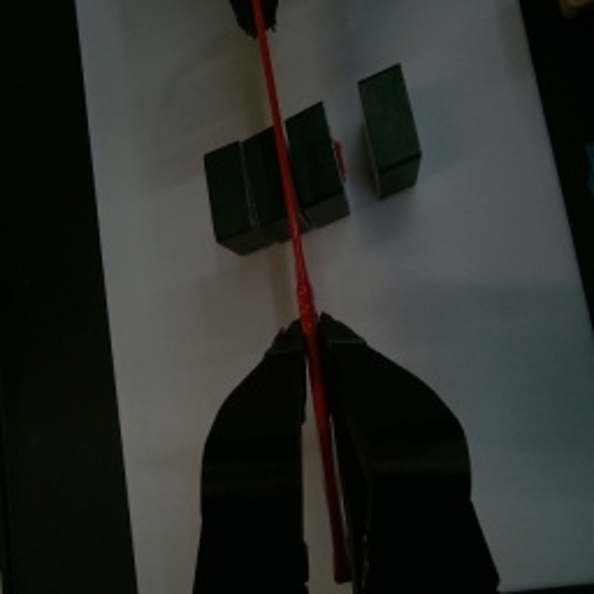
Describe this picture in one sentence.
Black gripper jaws hold a long red cord stretched above dark green blocks on a white surface, with another black gripper tip at the top edge.
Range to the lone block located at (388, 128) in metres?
0.175
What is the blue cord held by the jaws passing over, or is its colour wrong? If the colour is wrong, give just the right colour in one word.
Red
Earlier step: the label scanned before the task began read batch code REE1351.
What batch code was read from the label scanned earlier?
Batch code REE1351
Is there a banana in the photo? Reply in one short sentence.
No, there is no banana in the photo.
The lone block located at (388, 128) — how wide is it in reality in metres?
0.024
